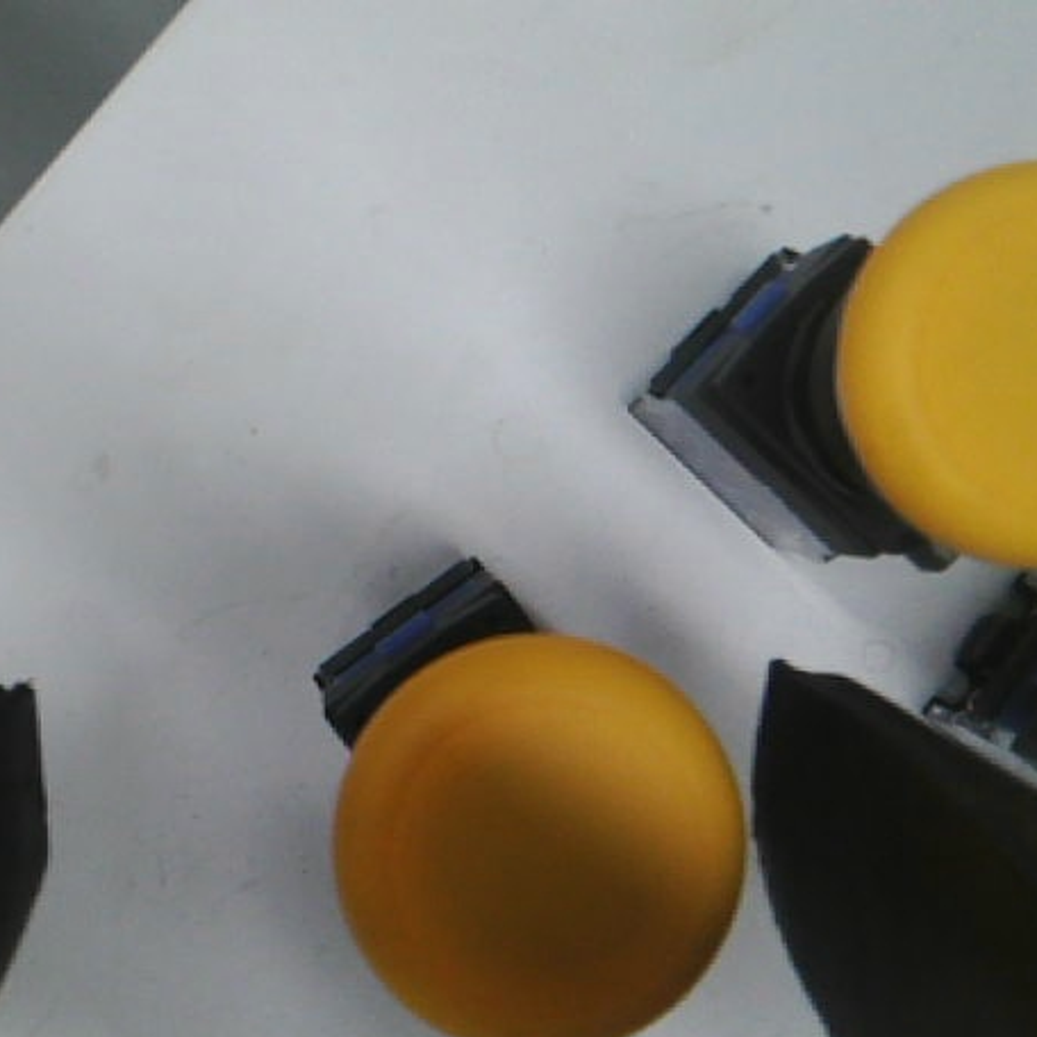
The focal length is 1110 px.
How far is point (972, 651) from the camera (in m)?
0.179
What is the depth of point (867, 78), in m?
0.183
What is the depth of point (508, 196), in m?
0.179
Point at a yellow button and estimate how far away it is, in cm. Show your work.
Pixel: (537, 840)
Edge pixels: (335, 844), (742, 844)
Size in pixels = 742 − 335 = 407 px
Physical size ≈ 3.8 cm
Depth = focal length × physical size / size in pixels = 1110 × 3.8 / 407 = 10.4 cm
